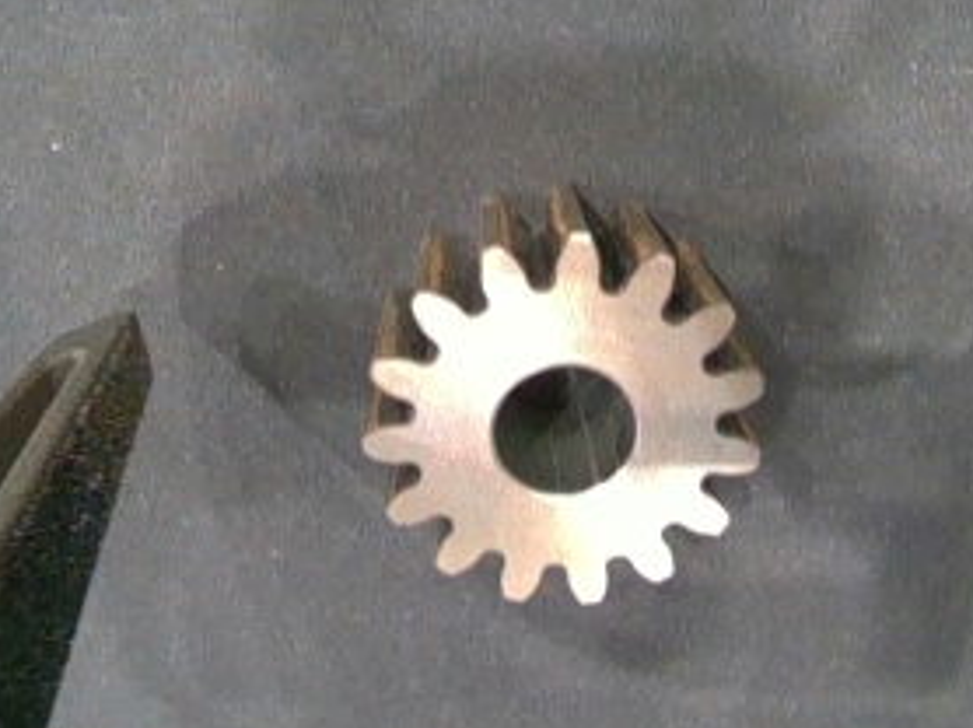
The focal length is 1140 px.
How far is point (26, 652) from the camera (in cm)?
9.3
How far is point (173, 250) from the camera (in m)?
0.136
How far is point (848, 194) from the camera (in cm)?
13.6
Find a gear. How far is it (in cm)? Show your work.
Position in the image: (498, 435)
Edge pixels: (375, 387), (749, 405)
Size in pixels = sqrt((749 - 375)**2 + (405 - 387)**2) = 374 px
Physical size ~ 3.9 cm
Depth = focal length * physical size / size in pixels = 1140 * 3.9 / 374 = 11.9 cm
